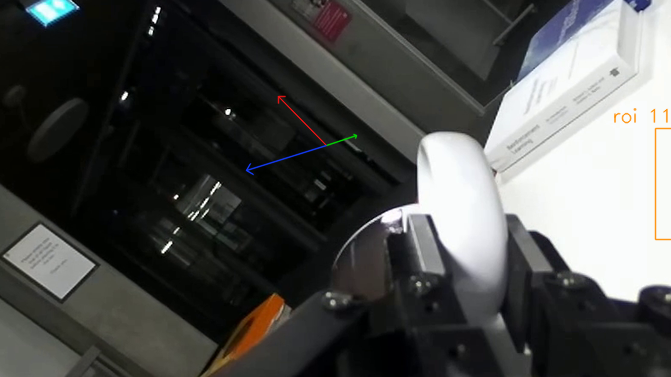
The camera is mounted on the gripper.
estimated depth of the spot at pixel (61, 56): 4.45 m
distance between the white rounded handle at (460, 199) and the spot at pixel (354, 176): 5.40 m
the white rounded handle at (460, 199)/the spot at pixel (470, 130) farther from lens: the spot at pixel (470, 130)
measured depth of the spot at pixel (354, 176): 5.55 m
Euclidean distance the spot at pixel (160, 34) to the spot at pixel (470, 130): 2.91 m
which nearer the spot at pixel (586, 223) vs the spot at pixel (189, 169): the spot at pixel (586, 223)
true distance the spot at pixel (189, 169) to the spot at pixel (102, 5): 2.07 m
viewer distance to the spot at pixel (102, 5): 4.49 m
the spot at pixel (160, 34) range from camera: 5.30 m
